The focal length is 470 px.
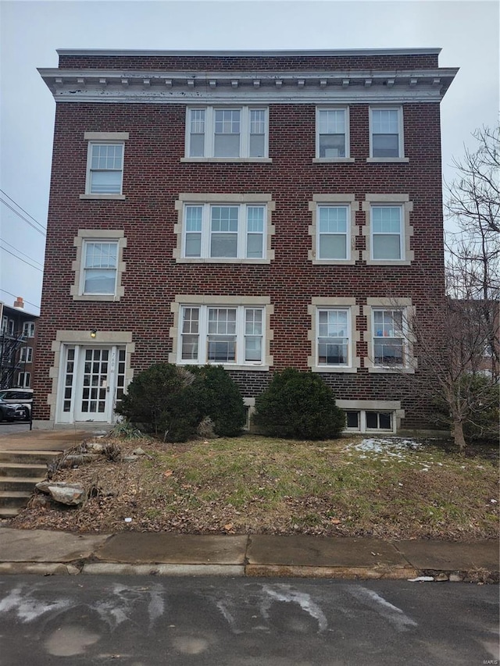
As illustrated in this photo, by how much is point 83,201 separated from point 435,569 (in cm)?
1293

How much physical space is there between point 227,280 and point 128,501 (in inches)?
301

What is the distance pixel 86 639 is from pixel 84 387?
1028 centimetres

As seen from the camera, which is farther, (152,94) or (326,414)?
(152,94)

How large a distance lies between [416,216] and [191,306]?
276 inches

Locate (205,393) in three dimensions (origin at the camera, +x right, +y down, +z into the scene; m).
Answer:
(-1.04, 1.44, 11.09)

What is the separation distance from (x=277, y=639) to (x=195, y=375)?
8.25 m

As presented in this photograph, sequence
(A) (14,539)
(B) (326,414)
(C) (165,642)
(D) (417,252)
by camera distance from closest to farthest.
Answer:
(C) (165,642)
(A) (14,539)
(B) (326,414)
(D) (417,252)

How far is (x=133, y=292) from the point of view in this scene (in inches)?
532

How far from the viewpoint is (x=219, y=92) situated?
14.3 m

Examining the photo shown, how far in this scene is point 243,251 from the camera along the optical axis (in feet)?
44.8

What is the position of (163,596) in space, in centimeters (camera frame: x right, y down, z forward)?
(-84, 257, 457)

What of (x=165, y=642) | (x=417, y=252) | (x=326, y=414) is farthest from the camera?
(x=417, y=252)

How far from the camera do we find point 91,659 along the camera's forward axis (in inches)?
139

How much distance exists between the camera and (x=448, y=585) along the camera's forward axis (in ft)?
16.4

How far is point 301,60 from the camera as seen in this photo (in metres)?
14.2

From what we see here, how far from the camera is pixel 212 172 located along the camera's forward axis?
45.8ft

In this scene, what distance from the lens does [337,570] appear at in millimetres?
5230

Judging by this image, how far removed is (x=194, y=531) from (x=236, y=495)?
101 centimetres

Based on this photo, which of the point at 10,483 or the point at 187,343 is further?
the point at 187,343

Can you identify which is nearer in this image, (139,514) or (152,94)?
(139,514)

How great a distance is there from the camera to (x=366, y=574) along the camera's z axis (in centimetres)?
518

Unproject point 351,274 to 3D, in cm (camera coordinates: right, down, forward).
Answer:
(292, -168, 1345)
